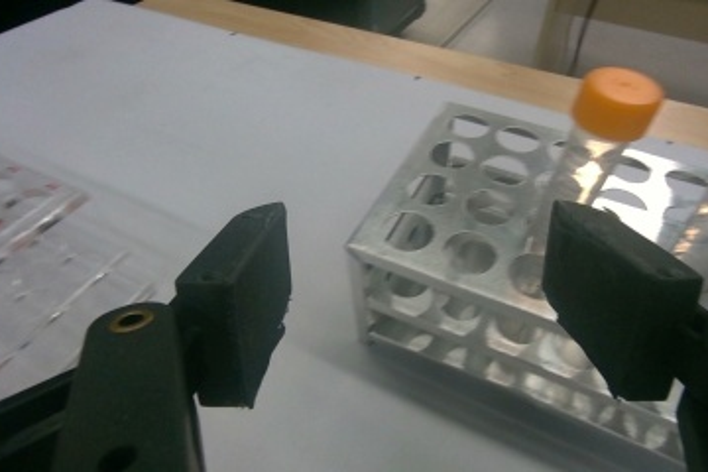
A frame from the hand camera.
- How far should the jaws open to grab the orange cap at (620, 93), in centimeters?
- 2.0 cm
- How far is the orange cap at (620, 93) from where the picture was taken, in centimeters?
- 11.0 cm
